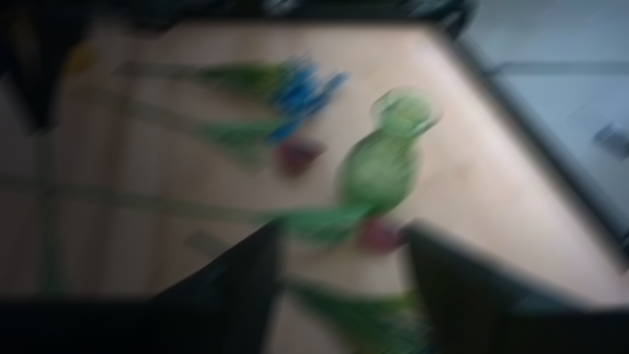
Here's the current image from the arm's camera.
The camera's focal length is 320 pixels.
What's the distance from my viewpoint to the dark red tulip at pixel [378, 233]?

Roughly 30.7 cm from the viewpoint.

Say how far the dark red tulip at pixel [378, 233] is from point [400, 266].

Looks like 4.6 cm.

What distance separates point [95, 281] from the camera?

The camera is 27.7 cm from point [95, 281].

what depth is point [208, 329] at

Around 4.8 cm.

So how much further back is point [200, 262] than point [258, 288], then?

Close to 22.6 cm.

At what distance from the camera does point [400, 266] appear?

Depth: 32.1 cm.

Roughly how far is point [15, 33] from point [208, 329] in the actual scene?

The distance is about 26.6 cm.

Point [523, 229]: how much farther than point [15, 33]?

16.4 cm behind.

